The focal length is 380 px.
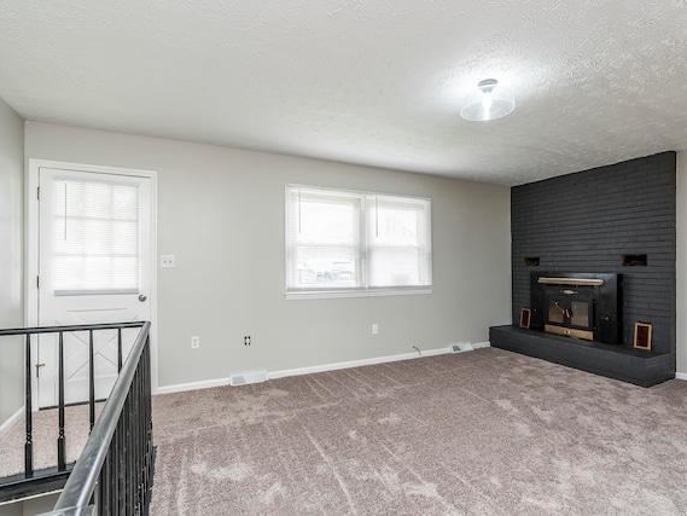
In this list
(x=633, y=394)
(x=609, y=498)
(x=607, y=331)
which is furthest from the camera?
(x=607, y=331)

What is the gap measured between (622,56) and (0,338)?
435cm

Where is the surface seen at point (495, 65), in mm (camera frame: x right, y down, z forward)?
(911, -1146, 2259)

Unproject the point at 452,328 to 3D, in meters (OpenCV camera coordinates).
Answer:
(1.49, 0.96, 5.19)

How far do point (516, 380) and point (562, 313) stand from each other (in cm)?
154

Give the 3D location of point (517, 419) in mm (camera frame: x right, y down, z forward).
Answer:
(1327, 1231, 2874)

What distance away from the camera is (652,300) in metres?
4.02

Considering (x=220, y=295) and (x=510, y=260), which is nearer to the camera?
(x=220, y=295)

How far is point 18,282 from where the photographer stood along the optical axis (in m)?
3.09

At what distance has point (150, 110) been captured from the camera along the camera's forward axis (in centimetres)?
299

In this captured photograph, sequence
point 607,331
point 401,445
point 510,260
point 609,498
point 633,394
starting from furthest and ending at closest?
point 510,260 → point 607,331 → point 633,394 → point 401,445 → point 609,498

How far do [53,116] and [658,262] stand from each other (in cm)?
585

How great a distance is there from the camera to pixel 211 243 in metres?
3.85

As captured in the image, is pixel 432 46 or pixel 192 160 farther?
pixel 192 160

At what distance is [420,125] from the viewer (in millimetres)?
3218

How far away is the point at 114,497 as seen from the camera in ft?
3.55

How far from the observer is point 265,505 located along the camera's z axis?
76.0 inches

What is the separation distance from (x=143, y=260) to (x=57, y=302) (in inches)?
28.4

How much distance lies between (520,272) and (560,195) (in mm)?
1222

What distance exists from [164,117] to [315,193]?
5.60ft

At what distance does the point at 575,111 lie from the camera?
2918 millimetres

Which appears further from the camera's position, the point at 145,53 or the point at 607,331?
the point at 607,331

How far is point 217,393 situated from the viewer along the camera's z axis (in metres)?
3.59
